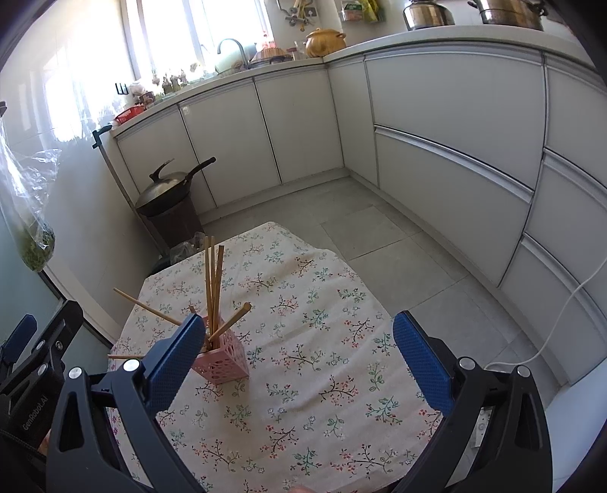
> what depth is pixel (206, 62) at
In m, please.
1.183 metres
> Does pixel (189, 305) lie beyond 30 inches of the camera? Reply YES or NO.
NO
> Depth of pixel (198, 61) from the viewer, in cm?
116.3 centimetres
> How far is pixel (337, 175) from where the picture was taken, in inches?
55.8 inches
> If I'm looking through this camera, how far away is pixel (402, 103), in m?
0.641 metres
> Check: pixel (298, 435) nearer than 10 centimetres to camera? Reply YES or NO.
NO
